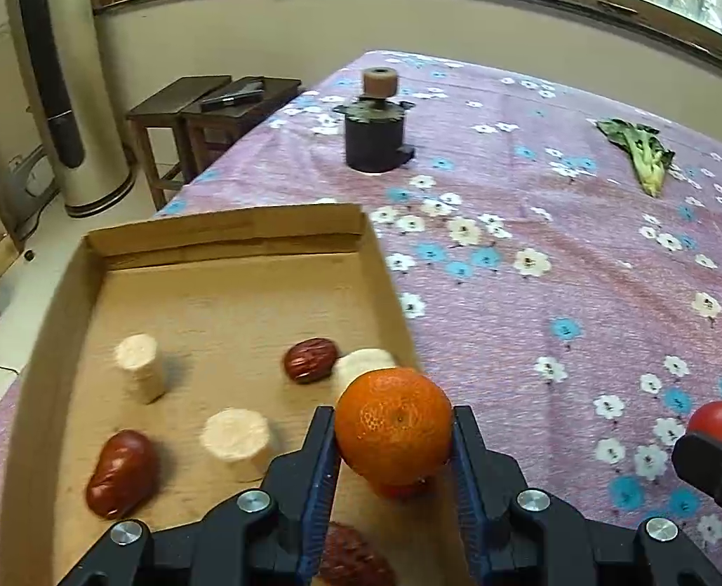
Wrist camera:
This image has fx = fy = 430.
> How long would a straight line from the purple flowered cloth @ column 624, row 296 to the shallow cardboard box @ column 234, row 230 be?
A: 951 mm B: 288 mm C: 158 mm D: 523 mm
B
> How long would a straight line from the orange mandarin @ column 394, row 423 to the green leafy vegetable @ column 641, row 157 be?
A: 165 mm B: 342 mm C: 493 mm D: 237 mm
C
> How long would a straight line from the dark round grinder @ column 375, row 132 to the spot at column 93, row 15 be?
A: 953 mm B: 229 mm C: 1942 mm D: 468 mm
C
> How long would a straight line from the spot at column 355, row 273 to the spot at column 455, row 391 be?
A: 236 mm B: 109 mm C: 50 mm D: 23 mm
B
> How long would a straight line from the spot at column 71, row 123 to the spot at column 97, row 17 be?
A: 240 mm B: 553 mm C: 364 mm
B
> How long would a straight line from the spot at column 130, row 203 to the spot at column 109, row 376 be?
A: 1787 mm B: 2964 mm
A
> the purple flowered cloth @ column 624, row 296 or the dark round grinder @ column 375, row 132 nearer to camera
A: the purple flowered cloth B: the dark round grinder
A
